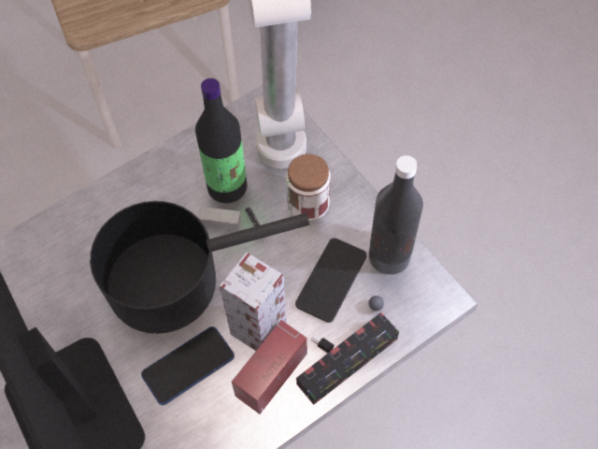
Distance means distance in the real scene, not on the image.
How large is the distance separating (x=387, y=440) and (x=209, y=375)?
2.618 ft

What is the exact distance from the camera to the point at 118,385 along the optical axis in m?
1.366

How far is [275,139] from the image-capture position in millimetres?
1528

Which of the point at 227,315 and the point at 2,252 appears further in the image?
the point at 2,252

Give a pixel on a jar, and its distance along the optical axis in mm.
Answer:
(308, 186), 1420 mm

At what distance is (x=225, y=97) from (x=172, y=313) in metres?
1.306

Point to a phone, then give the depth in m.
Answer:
(331,280), 1.456 m

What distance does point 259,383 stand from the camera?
4.246ft

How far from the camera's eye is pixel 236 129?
1.388 meters

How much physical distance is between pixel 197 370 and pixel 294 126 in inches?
18.15

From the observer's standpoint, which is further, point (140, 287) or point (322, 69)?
point (322, 69)

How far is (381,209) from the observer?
1.308 meters

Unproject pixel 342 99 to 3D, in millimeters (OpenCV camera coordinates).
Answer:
(133, -383, 2539)

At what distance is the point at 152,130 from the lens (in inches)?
98.10

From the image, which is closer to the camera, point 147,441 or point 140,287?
point 147,441

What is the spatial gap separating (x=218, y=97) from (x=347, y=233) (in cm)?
36.5

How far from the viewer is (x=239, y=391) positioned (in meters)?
1.311

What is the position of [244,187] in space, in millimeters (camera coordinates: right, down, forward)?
(-101, -68, 1536)

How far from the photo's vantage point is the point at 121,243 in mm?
1469
